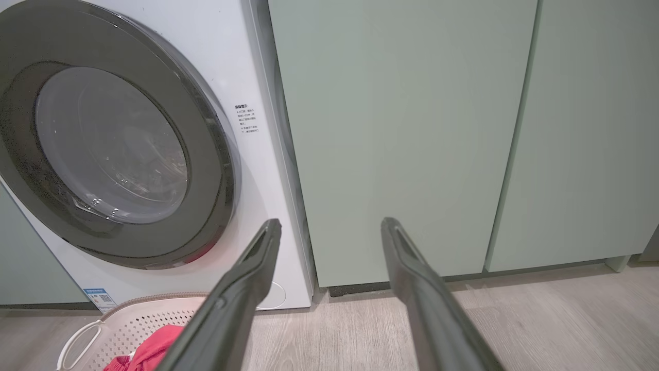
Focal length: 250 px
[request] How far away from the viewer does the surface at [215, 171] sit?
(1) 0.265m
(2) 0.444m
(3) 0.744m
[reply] (2) 0.444m
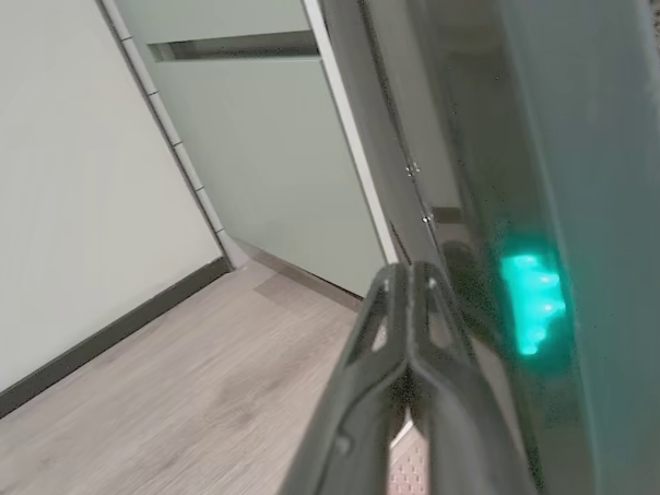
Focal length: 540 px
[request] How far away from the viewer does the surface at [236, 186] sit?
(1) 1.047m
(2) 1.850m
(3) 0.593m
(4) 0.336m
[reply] (1) 1.047m
